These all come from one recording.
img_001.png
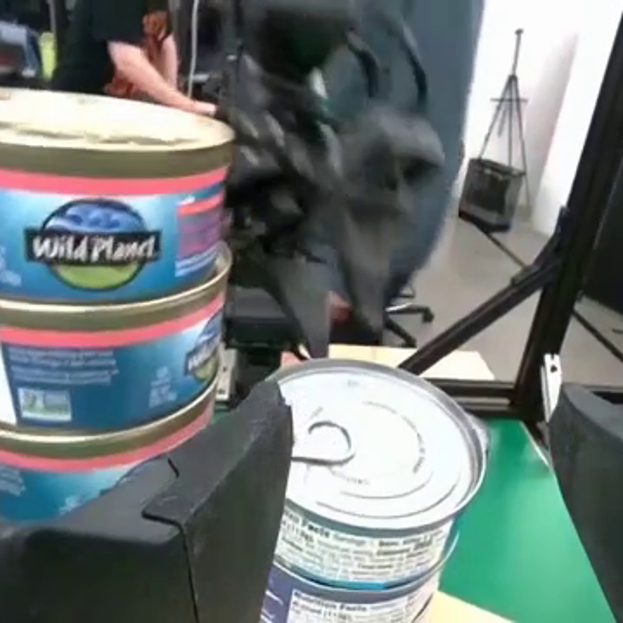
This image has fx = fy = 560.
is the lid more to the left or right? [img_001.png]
left
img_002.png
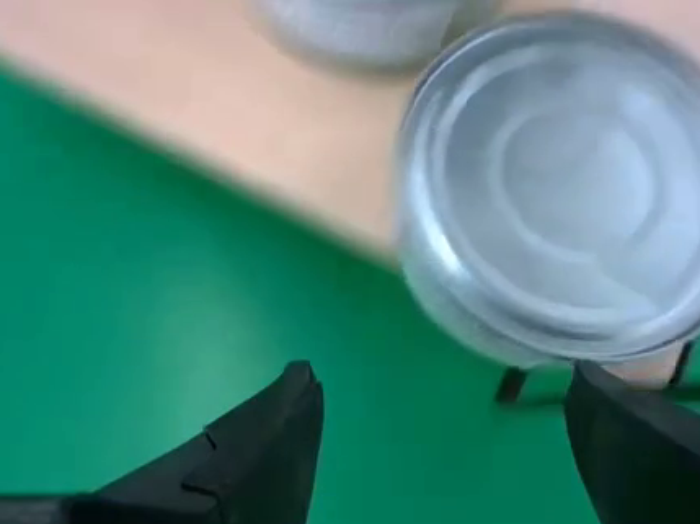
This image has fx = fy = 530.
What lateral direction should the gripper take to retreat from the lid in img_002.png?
left
